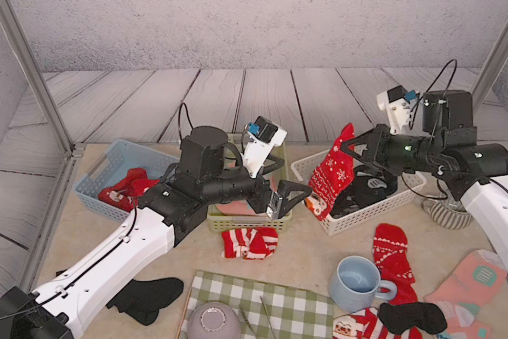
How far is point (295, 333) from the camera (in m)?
0.87
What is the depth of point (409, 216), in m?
1.07
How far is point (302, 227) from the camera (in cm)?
104.9
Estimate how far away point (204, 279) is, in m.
0.93
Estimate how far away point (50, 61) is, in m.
1.05
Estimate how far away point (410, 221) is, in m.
1.06
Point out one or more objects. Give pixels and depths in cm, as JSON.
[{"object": "black sock near mug", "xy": [430, 317], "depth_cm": 85.8}, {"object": "lilac ceramic bowl", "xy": [214, 327], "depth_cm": 81.0}, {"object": "red white striped Santa sock", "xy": [398, 318], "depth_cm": 87.6}]
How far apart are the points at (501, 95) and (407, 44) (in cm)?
27.9
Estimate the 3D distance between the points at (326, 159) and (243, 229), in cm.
30.7
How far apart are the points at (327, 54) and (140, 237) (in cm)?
75.0
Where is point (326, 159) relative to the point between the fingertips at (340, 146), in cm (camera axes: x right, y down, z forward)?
-1.8, 2.3, 3.6
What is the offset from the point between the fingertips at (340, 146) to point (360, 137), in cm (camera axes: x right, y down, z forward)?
2.5, -1.4, -3.9
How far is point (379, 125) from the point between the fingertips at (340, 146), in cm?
10.7
